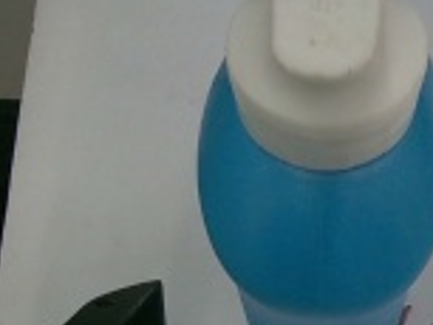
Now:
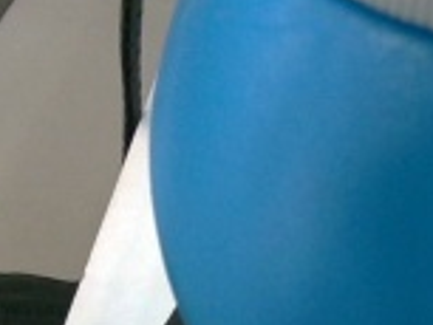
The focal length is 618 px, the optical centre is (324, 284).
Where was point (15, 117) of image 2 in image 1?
out of view
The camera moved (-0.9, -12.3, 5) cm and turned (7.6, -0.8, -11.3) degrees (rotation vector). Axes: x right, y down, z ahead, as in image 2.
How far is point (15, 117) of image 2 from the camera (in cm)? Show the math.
Same point in image 1: out of view, so can't triangulate
Depth ~ 120.0 cm
